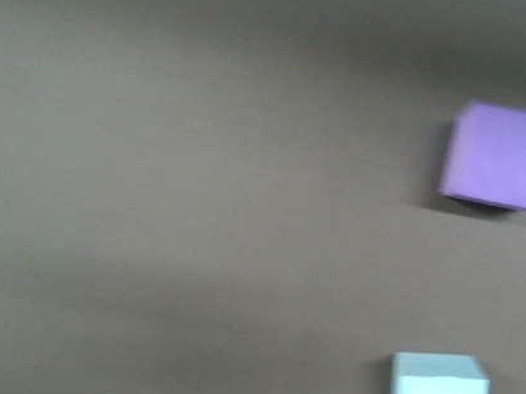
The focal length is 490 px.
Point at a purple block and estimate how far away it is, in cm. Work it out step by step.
Location: (506, 153)
Edge pixels: (496, 204), (514, 110)
Apparent size = √((514 − 496)² + (204 − 110)²) = 96 px
Actual size ≈ 6.2 cm
Distance from the camera = focal length × actual size / apparent size = 490 × 6.2 / 96 = 31.6 cm
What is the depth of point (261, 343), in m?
0.410
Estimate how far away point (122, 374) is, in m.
0.422
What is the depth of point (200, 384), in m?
0.417
